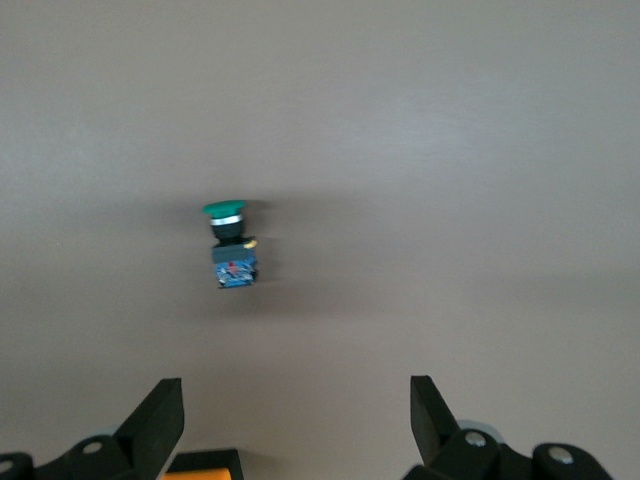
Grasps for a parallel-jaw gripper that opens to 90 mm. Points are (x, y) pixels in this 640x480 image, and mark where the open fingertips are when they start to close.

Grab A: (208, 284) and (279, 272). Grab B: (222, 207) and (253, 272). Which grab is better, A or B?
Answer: A

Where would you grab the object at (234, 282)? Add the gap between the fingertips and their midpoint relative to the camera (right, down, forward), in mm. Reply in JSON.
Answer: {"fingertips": [[208, 246], [267, 237]], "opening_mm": 58, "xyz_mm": [-80, 0, 367]}

